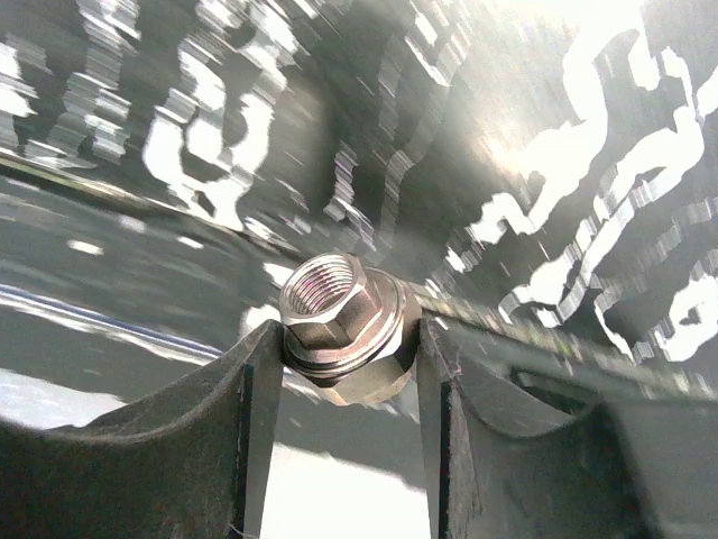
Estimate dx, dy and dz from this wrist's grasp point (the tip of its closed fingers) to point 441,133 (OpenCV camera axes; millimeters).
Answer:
(36, -73, 44)

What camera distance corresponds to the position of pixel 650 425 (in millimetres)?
33

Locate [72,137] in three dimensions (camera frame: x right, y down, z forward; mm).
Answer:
(-119, -55, 205)

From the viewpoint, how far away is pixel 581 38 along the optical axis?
0.172m

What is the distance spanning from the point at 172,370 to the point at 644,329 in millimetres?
245

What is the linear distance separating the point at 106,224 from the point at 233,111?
0.279ft

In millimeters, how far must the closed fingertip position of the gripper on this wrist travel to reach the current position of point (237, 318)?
116

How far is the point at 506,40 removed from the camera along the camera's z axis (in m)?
0.175

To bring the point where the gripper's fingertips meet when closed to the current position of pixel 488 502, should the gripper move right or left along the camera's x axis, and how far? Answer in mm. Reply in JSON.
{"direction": "right", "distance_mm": 20}

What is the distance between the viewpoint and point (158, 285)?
0.242 m

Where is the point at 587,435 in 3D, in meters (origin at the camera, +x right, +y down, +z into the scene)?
(0.020, 0.014, 0.041)

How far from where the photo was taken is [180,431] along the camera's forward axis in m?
0.069

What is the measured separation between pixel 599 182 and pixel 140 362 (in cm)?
24.4

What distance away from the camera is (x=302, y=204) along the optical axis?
21.3cm

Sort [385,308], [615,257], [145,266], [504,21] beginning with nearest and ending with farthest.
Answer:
1. [385,308]
2. [504,21]
3. [615,257]
4. [145,266]

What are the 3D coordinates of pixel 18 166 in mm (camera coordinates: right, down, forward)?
(-147, -44, 214)

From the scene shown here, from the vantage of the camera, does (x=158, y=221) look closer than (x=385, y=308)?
No

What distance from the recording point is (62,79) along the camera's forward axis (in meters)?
0.193

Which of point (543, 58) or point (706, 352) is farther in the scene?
point (706, 352)

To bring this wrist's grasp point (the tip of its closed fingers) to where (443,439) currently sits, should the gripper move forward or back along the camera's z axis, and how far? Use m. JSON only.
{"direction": "back", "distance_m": 0.049}

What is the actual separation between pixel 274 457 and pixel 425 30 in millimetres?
248

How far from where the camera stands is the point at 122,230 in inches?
8.97

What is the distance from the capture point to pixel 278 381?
0.467ft

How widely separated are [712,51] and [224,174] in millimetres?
193

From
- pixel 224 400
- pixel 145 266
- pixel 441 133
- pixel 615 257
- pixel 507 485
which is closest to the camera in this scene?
pixel 507 485

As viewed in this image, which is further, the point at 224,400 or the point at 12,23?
the point at 12,23
